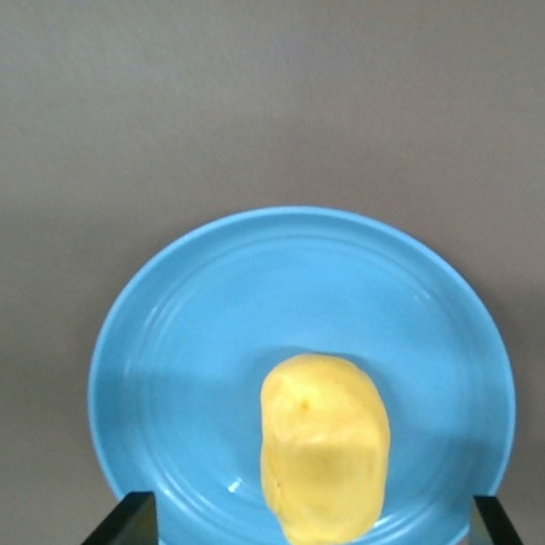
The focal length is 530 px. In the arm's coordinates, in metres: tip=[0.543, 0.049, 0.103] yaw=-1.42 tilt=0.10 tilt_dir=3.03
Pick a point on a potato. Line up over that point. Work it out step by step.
Potato: pixel (324, 413)
Going straight down, the gripper lands at: (329, 422)
Offset right in the image ≈ -0.003 m
Offset up in the image ≈ 0.003 m
Image right, in the arm's axes = (cos(yaw), sin(yaw)) = (cos(-1.42), sin(-1.42)) = (0.150, -0.989)
Image up, in the arm's axes = (-sin(yaw), cos(yaw)) = (0.989, 0.150)
Move = offset right * image right + offset up * image up = -0.003 * (0.150, -0.989) + 0.003 * (0.989, 0.150) = (0.003, 0.003) m
New position = tip + move = (0.543, 0.049) + (0.003, 0.003) = (0.546, 0.052) m
Distance to move = sqrt(0.003^2 + 0.003^2) = 0.004 m
Lined up before moving (within 0.02 m)? 0.004 < 0.02, so yes
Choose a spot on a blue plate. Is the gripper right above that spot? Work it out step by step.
Blue plate: pixel (262, 286)
Going straight down, the gripper lands at: (329, 422)
Offset right in the image ≈ -0.032 m
Offset up in the image ≈ 0.052 m
Image right, in the arm's axes = (cos(yaw), sin(yaw)) = (cos(-1.42), sin(-1.42)) = (0.150, -0.989)
Image up, in the arm's axes = (-sin(yaw), cos(yaw)) = (0.989, 0.150)
Move = offset right * image right + offset up * image up = -0.032 * (0.150, -0.989) + 0.052 * (0.989, 0.150) = (0.047, 0.039) m
New position = tip + move = (0.543, 0.049) + (0.047, 0.039) = (0.590, 0.088) m
Distance to move = sqrt(0.047^2 + 0.039^2) = 0.061 m
Lined up (within 0.02 m)? 0.061 >= 0.02, so no
